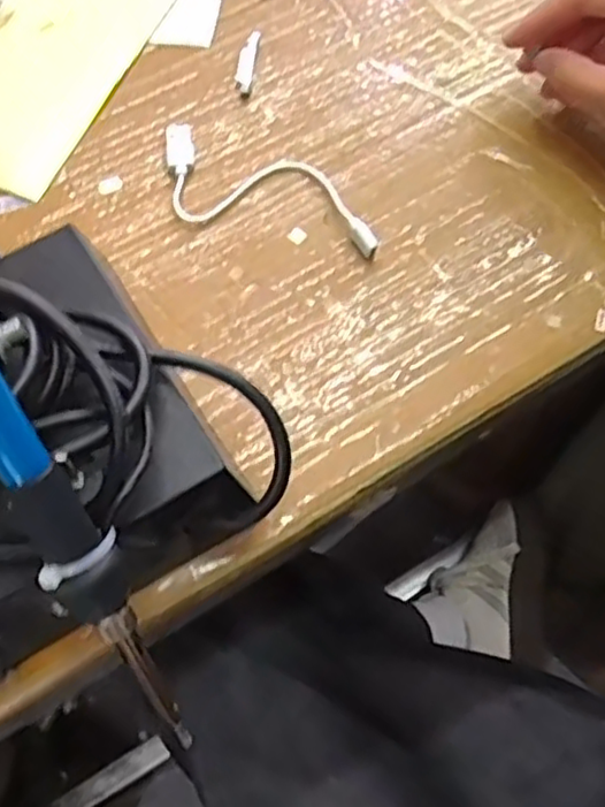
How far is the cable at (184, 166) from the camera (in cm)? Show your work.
Edges: (167, 169), (377, 238)
Physical size: about 10.7 cm
Size in pixels = sqrt((377 - 167)^2 + (238 - 169)^2) = 221 px
Focal length: about 750 px
Distance from the camera = focal length * physical size / size in pixels = 750 * 10.7 / 221 = 36.3 cm
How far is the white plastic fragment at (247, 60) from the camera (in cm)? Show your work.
Edges: (253, 30), (242, 97)
Physical size: about 3.7 cm
Size in pixels = sqrt((253 - 242)^2 + (97 - 30)^2) = 68 px
Distance from the camera = focal length * physical size / size in pixels = 750 * 3.7 / 68 = 40.8 cm
